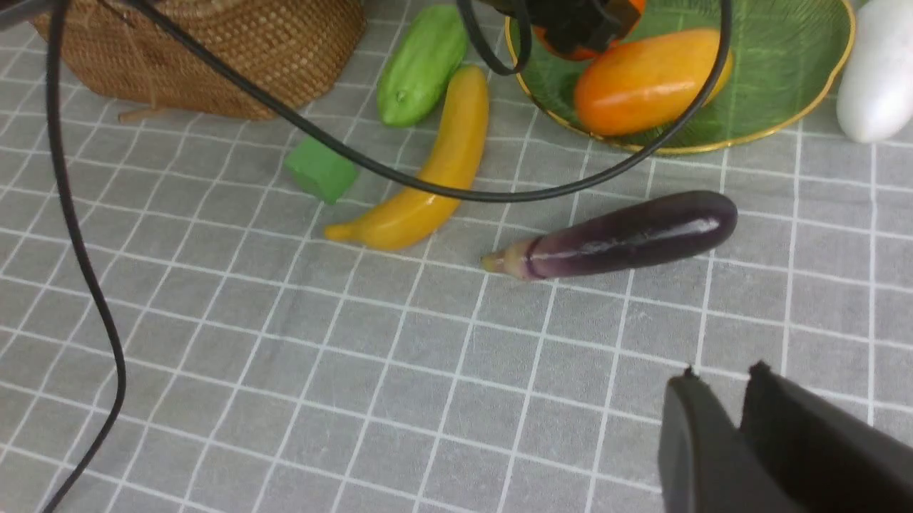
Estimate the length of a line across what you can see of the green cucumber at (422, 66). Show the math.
Real size ≈ 4.7 cm
Endpoints: (395, 51), (448, 81)
Size in pixels = √((448 − 395)² + (81 − 51)²) = 61 px
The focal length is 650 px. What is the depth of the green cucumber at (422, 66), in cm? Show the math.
Depth = focal length × real size ÷ size in pixels = 650 × 4.7 ÷ 61 = 50.1 cm
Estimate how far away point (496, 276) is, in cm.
45.5
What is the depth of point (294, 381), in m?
0.441
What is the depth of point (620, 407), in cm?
39.7
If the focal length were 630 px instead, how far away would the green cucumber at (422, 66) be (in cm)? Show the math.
Depth = focal length × real size ÷ size in pixels = 630 × 4.7 ÷ 61 = 48.5 cm
